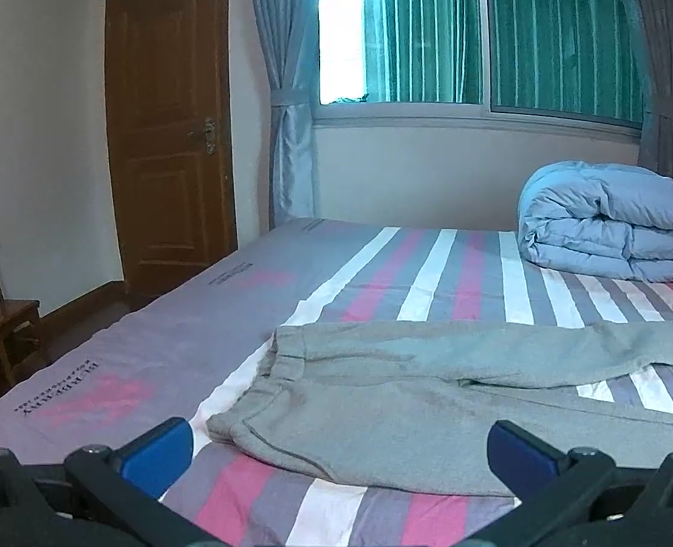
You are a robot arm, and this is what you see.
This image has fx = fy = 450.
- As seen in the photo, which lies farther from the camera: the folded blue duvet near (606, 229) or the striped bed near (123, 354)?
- the folded blue duvet
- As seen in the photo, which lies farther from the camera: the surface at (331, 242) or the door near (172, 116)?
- the door near (172, 116)
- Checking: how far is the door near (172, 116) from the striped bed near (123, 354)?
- 187.2 cm
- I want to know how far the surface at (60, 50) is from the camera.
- 198.3 cm
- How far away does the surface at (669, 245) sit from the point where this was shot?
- 93.9 cm
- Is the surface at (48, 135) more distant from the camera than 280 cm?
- nope
